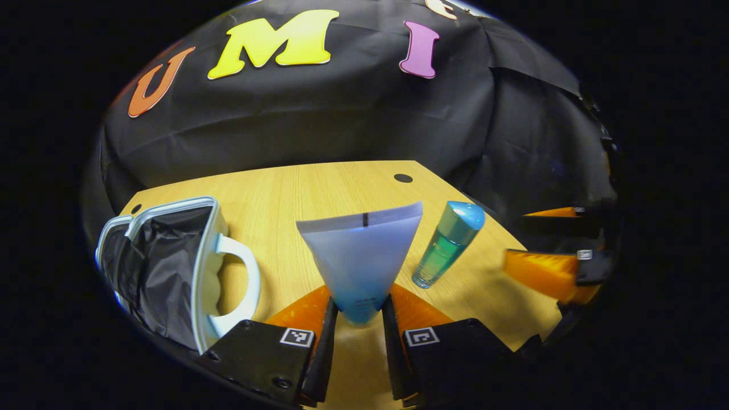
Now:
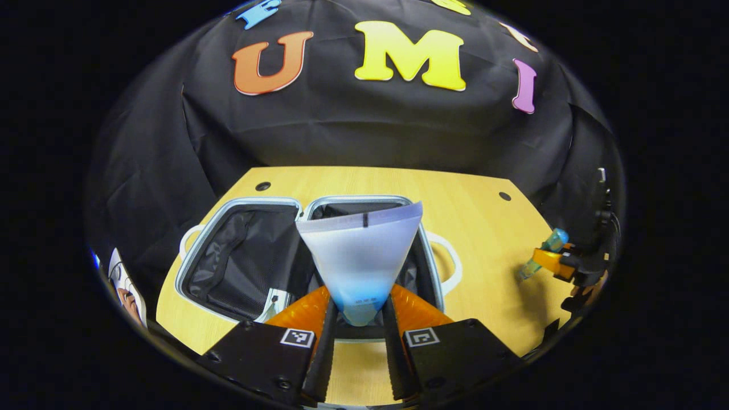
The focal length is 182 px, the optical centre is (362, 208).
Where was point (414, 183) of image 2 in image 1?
[273, 181]
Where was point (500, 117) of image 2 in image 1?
[382, 85]
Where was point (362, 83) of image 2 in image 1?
[214, 82]
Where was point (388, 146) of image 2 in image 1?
[242, 144]
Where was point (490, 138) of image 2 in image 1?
[373, 111]
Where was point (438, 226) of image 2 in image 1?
[274, 232]
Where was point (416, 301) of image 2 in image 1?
on the gripper
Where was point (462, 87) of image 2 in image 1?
[325, 59]
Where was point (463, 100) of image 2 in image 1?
[327, 72]
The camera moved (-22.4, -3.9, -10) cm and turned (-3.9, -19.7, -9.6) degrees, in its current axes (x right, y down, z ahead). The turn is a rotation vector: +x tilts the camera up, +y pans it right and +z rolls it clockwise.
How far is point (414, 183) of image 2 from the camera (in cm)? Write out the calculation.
In image 1: (273, 181)
Lens distortion: too large to triangulate
Estimated depth ≈ 53.9 cm
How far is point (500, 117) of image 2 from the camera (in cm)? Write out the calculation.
In image 1: (382, 85)
Lens distortion: too large to triangulate
Estimated depth ≈ 43.0 cm
